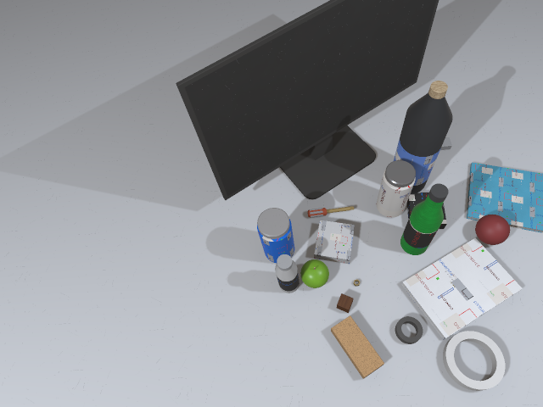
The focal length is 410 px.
the screwdriver at column 326, row 211 or the jar at column 276, row 233 nearer to camera
Answer:
jar
I want to know how far the box at column 334, row 242 is from the jar at column 276, row 233. (in mm) Roughly is fine. Just the number.
Answer:
174
What depth does the camera see the box at column 334, row 242 at, in mm? Roughly is fine. Just the number.
Answer:
919
What depth would a depth sensor at the camera report for point column 338, row 93, in mm? Roughly is fine. Just the number.
Answer:
879
Identify the one closer to the camera: the book at column 460, row 287 or point column 346, row 127.
Answer:
book at column 460, row 287
How far from the camera would you say point column 433, row 271 is, in mm? Roughly is fine. Just the number.
Answer:
872
Less than 500 millimeters from the camera: is that where point column 534, row 91 is? Reply YES or NO.
Answer:
NO
